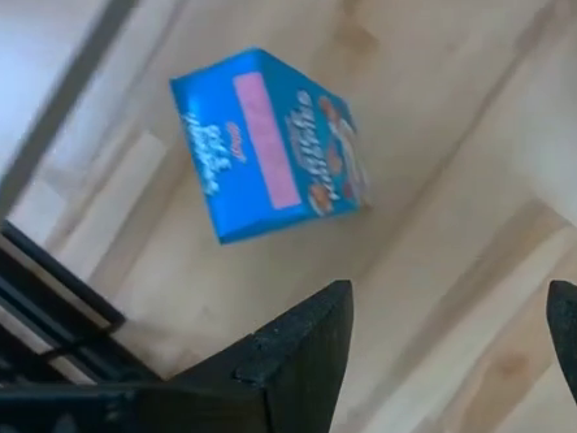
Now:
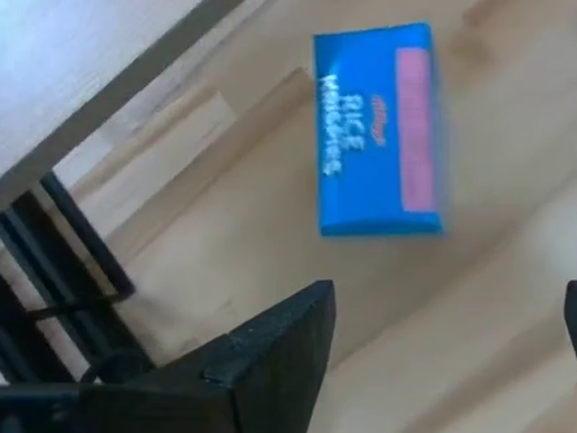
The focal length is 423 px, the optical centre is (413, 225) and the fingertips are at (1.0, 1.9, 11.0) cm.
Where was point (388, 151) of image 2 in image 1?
[250, 165]
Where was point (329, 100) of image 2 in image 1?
[194, 134]
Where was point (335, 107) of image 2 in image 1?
[200, 138]
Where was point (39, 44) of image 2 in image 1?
out of view
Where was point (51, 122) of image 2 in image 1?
out of view
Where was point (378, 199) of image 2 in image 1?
[254, 205]
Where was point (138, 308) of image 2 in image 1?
[132, 333]
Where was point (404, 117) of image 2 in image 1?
[254, 135]
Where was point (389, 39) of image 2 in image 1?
[228, 70]
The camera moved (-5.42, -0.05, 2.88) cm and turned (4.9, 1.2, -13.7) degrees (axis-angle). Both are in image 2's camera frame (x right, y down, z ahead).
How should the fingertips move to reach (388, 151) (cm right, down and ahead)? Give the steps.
Match in image 1: (250, 165)
Lens distortion: small
Without the rotation = (250, 165) rotated by (-4.9, -1.2, 13.7) degrees = (256, 163)
Disparity in x = 256 - 388 = -132 px
Pixels from centre = 256 - 413 = -157 px
Depth = (focal length * move right - pixels from centre * move ahead) / disparity = (423 * (-5.42) - (-157) * 2.88) / (-132) = (-2292.66 - (-452.16)) / (-132) = -1840.5 / (-132) = 13.9 cm
Right of the camera = (x - centre x) * depth / focal length = (388 - 413) * 13.9 / 423 = -0.8 cm
Down from the camera = (y - centre y) * depth / focal length = (151 - 225) * 13.9 / 423 = -2.4 cm
Offset = (right, down, depth) - fingertips = (-0.8, -2.4, 13.9) - (1.0, 1.9, 11.0) = (-1.8, -4.3, 2.9) cm
Is that point where the fingertips would close? no
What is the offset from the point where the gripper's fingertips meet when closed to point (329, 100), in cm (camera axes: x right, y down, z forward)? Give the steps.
Match in image 1: (194, 134)
Lens distortion: small
Without the rotation = (194, 134) rotated by (-4.9, -1.2, 13.7) degrees = (211, 121)
Disparity in x = 211 - 329 = -118 px
Pixels from centre = 211 - 413 = -202 px
Depth = (focal length * move right - pixels from centre * move ahead) / disparity = (423 * (-5.42) - (-202) * 2.88) / (-118) = (-2292.66 - (-581.76)) / (-118) = -1710.9 / (-118) = 14.5 cm
Right of the camera = (x - centre x) * depth / focal length = (329 - 413) * 14.5 / 423 = -2.9 cm
Down from the camera = (y - centre y) * depth / focal length = (100 - 225) * 14.5 / 423 = -4.3 cm
Offset = (right, down, depth) - fingertips = (-2.9, -4.3, 14.5) - (1.0, 1.9, 11.0) = (-3.9, -6.2, 3.5) cm
Is that point where the fingertips would close? no
